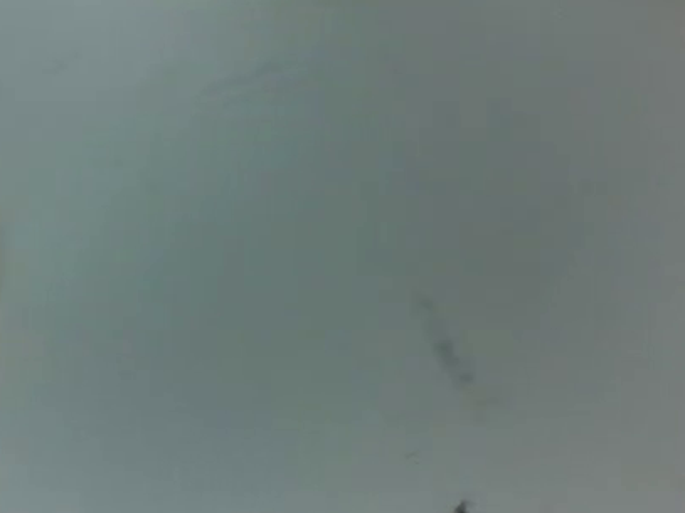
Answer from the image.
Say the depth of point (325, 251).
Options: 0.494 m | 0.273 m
0.273 m
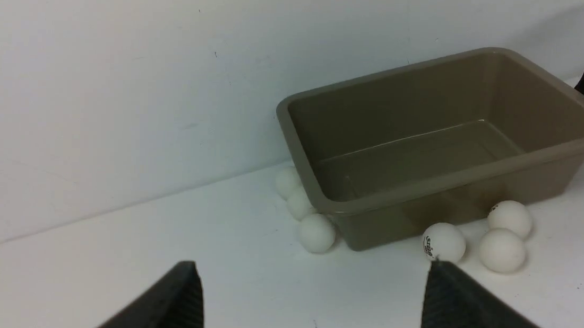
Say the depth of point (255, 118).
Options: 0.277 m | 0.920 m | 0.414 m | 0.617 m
0.617 m
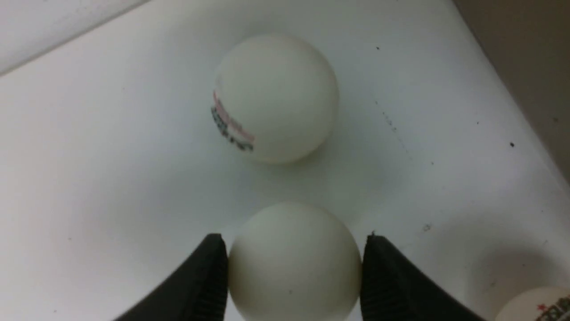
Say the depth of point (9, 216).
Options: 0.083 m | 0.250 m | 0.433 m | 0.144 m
0.144 m
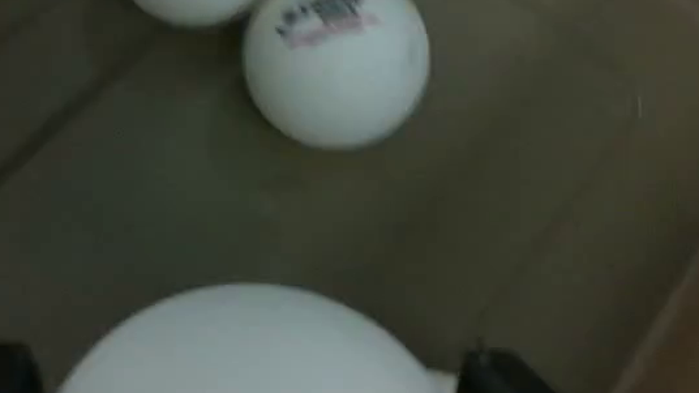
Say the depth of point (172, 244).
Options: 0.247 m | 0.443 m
0.247 m
